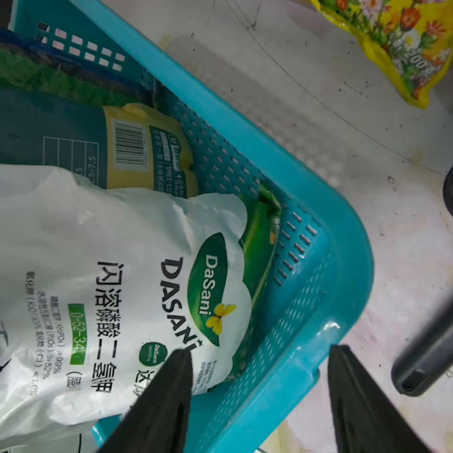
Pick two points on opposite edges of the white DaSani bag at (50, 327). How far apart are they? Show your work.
True span ≈ 15.1 cm
Edges: (50, 167), (50, 439)
Apparent span = 439 - 167 = 272 px
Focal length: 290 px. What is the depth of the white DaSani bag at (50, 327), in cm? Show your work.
Depth = focal length * true span / apparent span = 290 * 15.1 / 272 = 16.1 cm
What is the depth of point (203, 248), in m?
0.18
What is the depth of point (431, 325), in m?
0.19
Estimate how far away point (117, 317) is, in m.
0.17
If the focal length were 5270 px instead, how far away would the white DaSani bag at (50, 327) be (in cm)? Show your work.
Depth = focal length * true span / apparent span = 5270 * 15.1 / 272 = 292.6 cm
